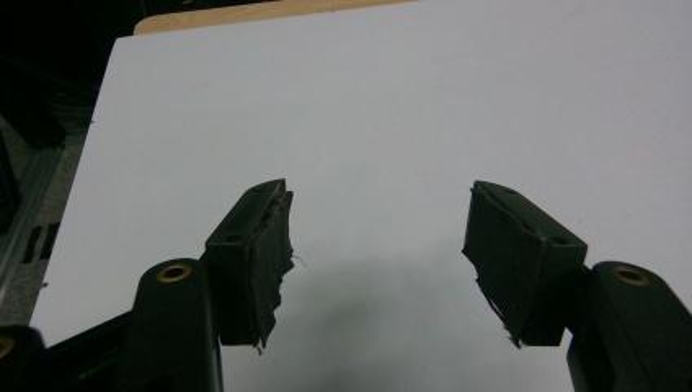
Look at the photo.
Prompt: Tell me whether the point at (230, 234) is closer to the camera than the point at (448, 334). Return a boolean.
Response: True

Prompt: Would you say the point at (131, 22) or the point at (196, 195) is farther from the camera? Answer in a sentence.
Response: The point at (131, 22) is more distant.

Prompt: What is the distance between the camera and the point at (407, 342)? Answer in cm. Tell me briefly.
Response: Maybe 14.3 centimeters.

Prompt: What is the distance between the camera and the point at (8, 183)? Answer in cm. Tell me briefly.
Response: Depth: 94.3 centimeters.

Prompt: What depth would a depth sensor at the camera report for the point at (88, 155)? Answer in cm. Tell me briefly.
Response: About 21.9 centimeters from the camera.

